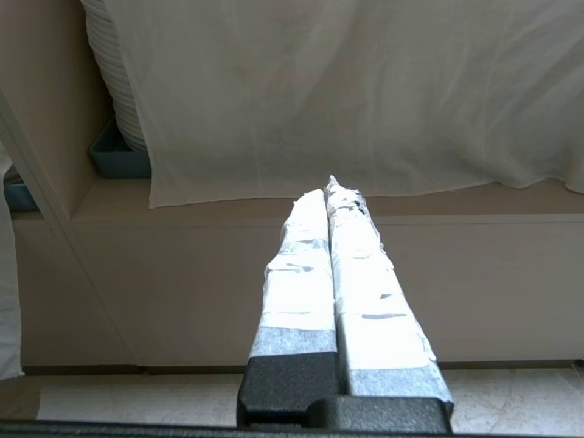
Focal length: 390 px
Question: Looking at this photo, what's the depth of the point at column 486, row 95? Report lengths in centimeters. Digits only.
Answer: 46.4

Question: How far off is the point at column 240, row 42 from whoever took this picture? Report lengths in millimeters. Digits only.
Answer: 432

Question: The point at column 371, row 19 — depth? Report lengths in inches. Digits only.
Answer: 16.5

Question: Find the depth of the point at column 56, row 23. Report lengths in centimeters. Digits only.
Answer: 45.1

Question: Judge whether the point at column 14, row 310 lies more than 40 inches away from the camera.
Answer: no

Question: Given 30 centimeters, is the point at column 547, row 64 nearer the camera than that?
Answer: no

